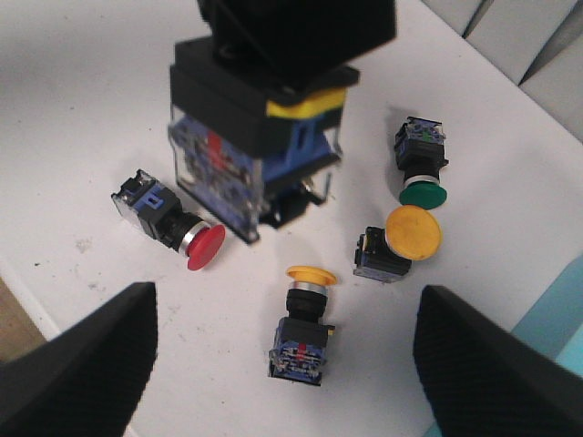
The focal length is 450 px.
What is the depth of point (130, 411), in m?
0.099
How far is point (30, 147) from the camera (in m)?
0.360
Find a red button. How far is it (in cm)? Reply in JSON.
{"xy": [203, 248], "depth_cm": 30.9}
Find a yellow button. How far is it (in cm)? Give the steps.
Position in the image: (414, 231)
Endpoints: (385, 232), (441, 232)
Apparent size = 441 − 385 = 56 px
True size ≈ 3.9 cm
Distance from the camera = focal length × true size ÷ apparent size = 450 × 3.9 ÷ 56 = 31.3 cm
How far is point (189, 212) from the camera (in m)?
0.329
